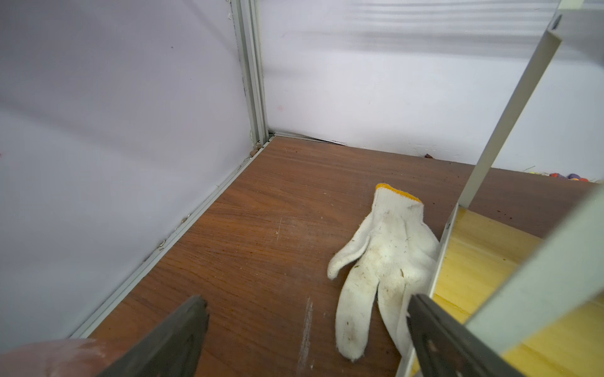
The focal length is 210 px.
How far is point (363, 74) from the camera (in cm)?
39.5
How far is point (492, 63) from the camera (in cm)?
33.8
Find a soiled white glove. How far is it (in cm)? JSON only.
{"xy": [385, 261], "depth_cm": 21.9}
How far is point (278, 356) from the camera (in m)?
0.173
